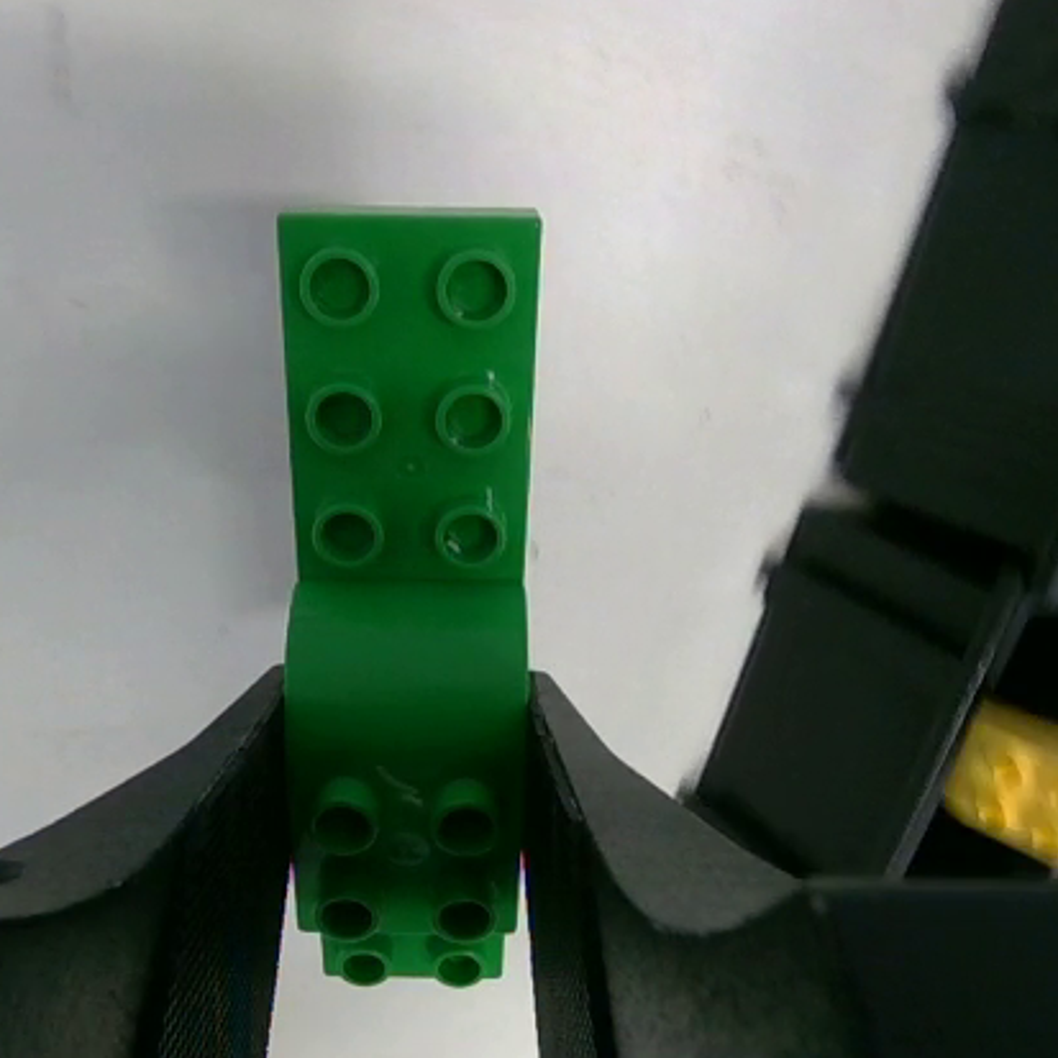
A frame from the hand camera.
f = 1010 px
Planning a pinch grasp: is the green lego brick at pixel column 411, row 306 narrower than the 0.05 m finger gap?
Yes.

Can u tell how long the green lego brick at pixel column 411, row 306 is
Approximately 4.6 cm.

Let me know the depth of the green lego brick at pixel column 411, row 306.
Approximately 12.0 cm.

